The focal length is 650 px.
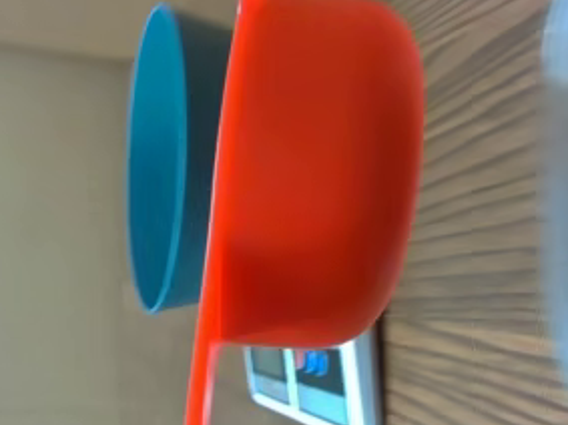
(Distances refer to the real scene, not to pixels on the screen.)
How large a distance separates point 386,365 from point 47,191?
880 mm

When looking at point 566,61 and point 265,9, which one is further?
point 566,61

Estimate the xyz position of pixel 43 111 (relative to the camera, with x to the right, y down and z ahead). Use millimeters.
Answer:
(-401, -169, 1059)

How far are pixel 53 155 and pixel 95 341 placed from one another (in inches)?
13.03

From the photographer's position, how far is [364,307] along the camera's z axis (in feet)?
0.34

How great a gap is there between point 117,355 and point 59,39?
1.770ft

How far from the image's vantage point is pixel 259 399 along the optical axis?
17.16 inches

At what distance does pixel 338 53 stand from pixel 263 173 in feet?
0.07

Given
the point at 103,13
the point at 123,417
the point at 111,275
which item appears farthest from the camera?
the point at 111,275

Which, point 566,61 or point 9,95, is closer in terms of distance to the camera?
point 566,61

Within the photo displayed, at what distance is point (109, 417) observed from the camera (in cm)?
110.9

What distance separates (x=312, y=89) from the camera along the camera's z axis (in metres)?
0.10

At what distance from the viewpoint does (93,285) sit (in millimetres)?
1107

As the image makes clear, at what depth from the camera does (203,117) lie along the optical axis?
28.9cm

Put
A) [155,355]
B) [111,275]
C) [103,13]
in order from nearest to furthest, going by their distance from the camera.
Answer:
1. [155,355]
2. [103,13]
3. [111,275]

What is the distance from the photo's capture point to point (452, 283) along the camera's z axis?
27.9 cm

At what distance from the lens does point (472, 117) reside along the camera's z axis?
275 mm

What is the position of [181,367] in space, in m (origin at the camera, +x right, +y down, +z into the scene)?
(-0.111, 0.168, 0.689)

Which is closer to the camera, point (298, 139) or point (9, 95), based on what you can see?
point (298, 139)

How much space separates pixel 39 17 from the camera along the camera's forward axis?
90.6cm

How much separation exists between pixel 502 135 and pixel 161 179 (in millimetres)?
241

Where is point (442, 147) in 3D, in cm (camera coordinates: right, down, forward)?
(6.7, -2.7, 29.2)
